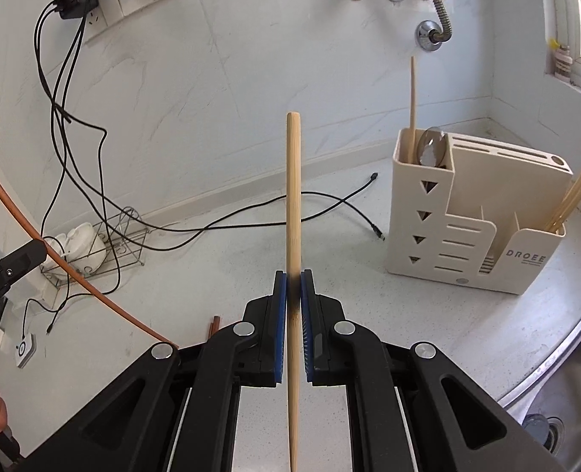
Quick one: depth of the spot at (283, 183)? Roughly is fine. Answer: 0.50 m
Is it the case that the spot at (198, 71) lies farther from the camera than the spot at (110, 168)? (yes/no) Answer: No
Figure out whether the spot at (411, 31) or the spot at (163, 194) is nearer the camera. Answer: The spot at (411, 31)
The spot at (181, 137) — depth? Roughly is fine. Answer: 0.40 m
I'm wondering how far the spot at (383, 74) is from the spot at (411, 31). Roughly is fine. Answer: 0.11 m
i need the depth for the spot at (383, 74)
Roughly is fine. Answer: 0.39 m
